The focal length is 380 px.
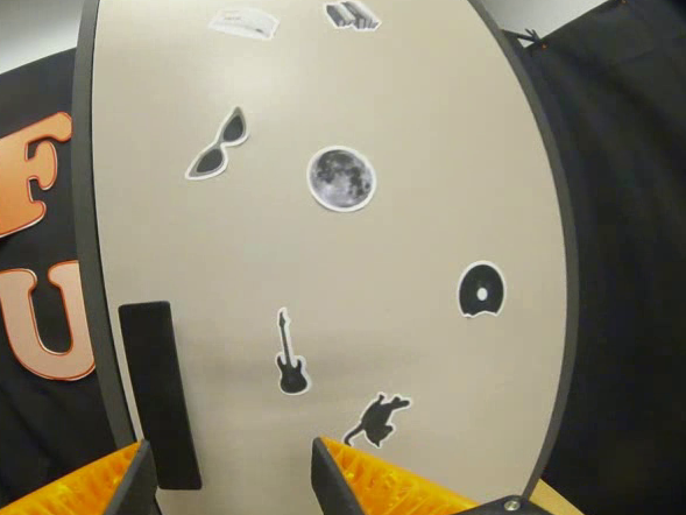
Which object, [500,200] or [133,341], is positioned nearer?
[133,341]

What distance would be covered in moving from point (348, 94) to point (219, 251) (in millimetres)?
151

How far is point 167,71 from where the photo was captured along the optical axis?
0.702 ft

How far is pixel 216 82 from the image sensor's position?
0.222 m

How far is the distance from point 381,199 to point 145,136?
0.158 meters

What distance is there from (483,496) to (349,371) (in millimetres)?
211

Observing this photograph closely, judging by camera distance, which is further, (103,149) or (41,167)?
(41,167)

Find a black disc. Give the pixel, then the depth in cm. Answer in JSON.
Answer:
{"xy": [481, 290], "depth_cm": 25.9}

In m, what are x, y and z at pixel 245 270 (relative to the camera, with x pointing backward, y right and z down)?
(-0.219, -0.057, 0.009)

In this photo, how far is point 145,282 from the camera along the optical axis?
0.666ft

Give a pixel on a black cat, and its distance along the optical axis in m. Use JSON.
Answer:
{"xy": [377, 420], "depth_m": 0.237}

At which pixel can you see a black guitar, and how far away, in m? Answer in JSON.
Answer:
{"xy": [287, 364], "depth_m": 0.223}

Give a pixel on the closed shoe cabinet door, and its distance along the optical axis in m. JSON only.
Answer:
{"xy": [330, 283], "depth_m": 0.232}

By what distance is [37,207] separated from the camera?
2.132 ft

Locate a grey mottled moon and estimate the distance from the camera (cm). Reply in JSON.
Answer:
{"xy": [341, 178], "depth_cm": 23.8}

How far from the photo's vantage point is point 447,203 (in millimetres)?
256

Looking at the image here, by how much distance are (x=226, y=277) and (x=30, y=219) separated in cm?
76.2

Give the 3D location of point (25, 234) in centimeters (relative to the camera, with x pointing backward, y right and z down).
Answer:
(-63.8, -69.9, -7.7)

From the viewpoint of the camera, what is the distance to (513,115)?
28.1 centimetres

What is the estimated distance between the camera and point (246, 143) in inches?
8.82

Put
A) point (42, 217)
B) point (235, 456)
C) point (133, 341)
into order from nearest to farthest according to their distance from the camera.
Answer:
point (133, 341) → point (235, 456) → point (42, 217)

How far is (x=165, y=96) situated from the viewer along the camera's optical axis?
0.213 meters
